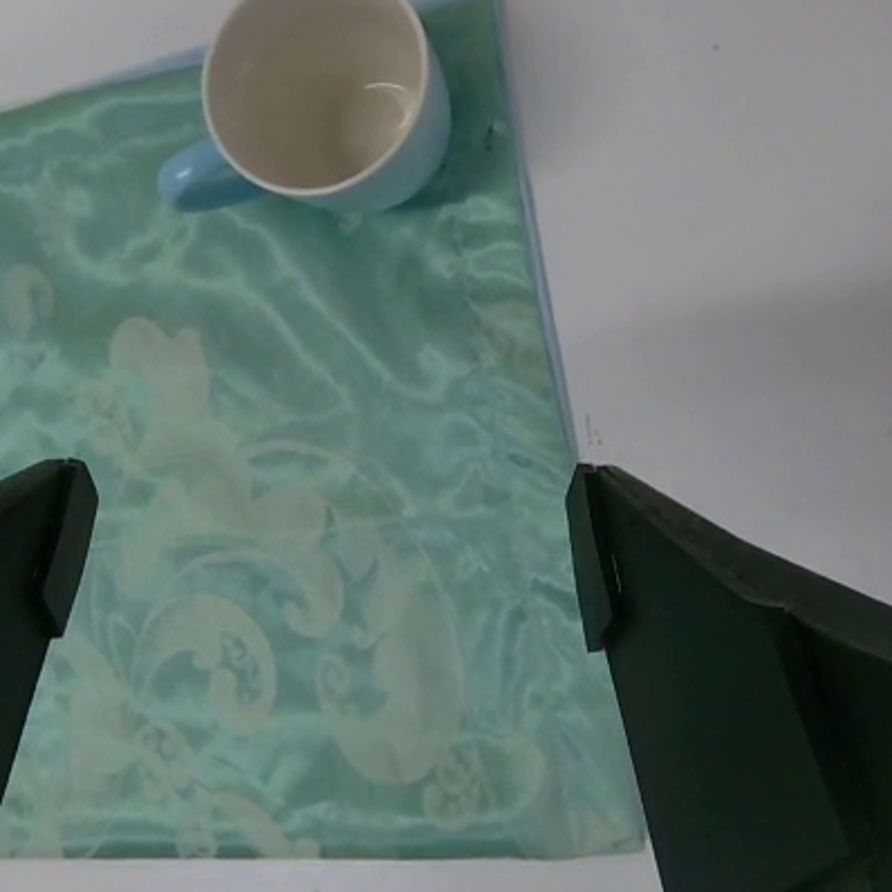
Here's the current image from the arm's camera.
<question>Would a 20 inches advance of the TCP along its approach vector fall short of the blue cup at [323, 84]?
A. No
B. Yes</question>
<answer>A.</answer>
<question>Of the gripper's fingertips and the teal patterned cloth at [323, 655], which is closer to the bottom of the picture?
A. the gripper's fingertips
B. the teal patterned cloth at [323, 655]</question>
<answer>B.</answer>
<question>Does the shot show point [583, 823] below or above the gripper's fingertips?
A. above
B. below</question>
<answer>B.</answer>
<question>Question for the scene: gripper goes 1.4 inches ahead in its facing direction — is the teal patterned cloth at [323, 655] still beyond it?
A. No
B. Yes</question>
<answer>B.</answer>
